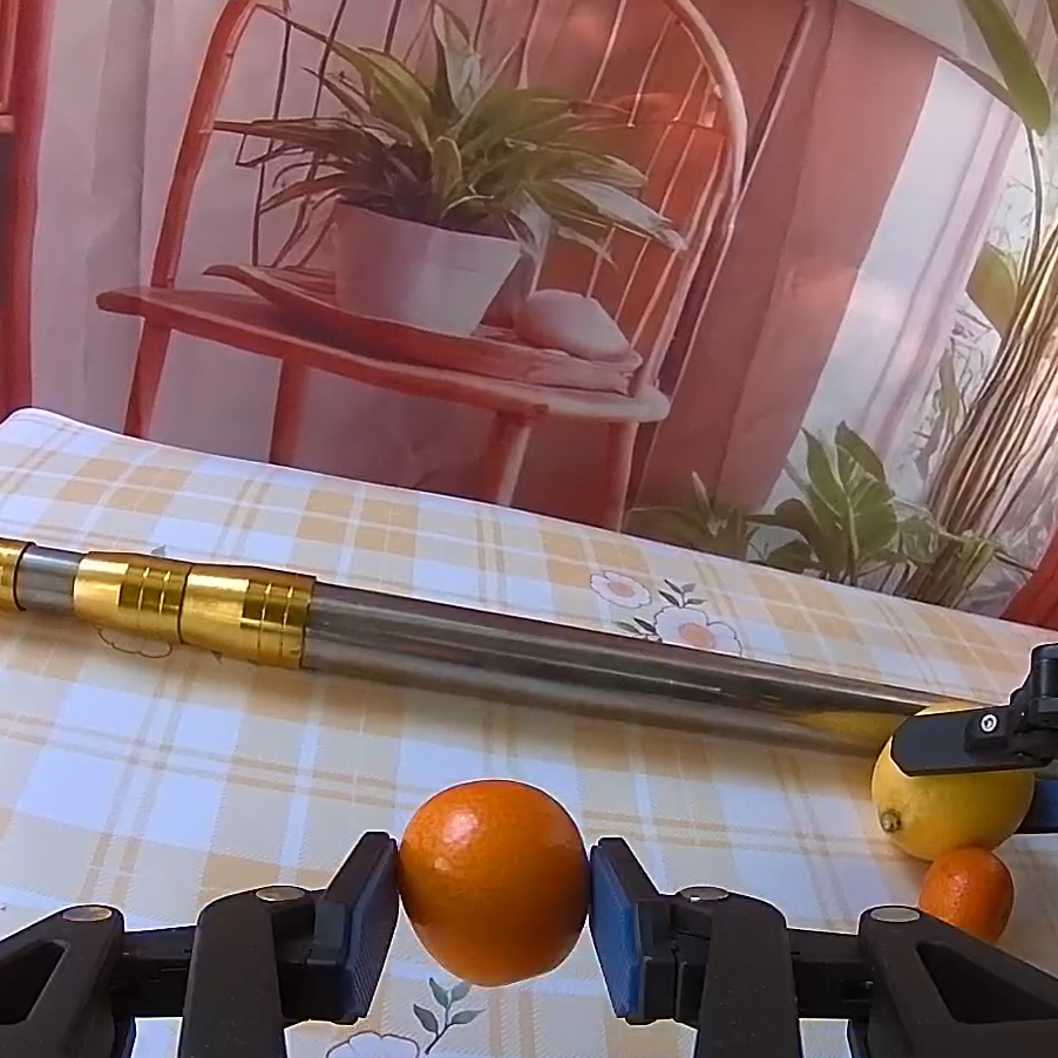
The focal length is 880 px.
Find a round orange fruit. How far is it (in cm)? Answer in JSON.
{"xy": [494, 867], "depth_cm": 13.7}
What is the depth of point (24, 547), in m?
0.263
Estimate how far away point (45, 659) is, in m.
0.259
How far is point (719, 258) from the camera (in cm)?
60.0
